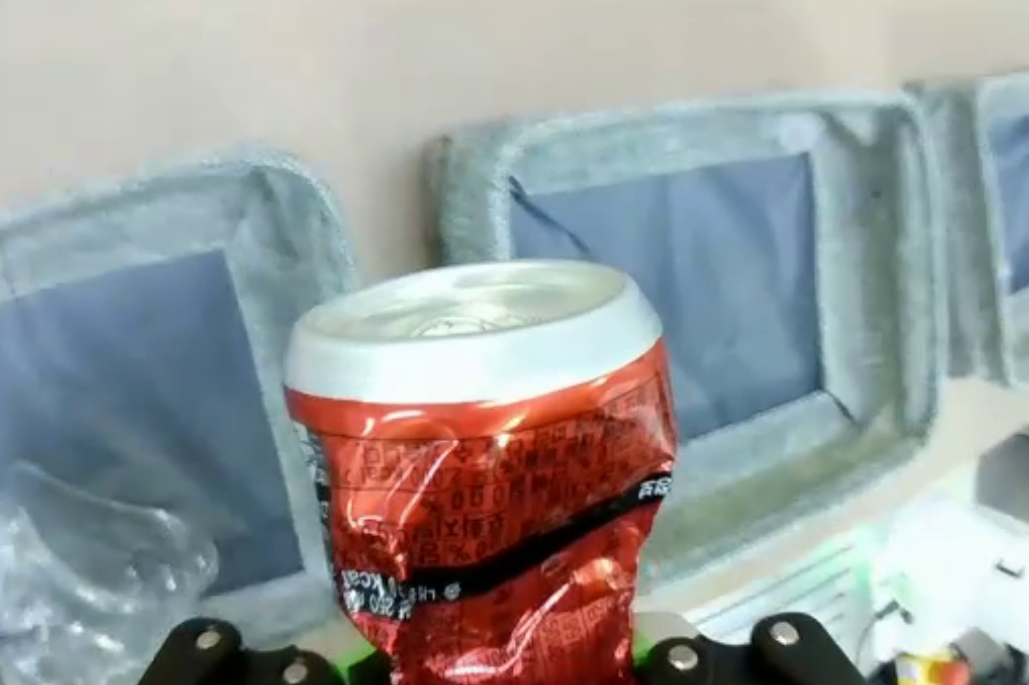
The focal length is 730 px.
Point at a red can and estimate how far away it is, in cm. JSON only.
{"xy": [482, 471], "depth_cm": 9.6}
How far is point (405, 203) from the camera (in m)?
0.336
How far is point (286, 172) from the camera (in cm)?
23.8
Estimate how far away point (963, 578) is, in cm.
62.1
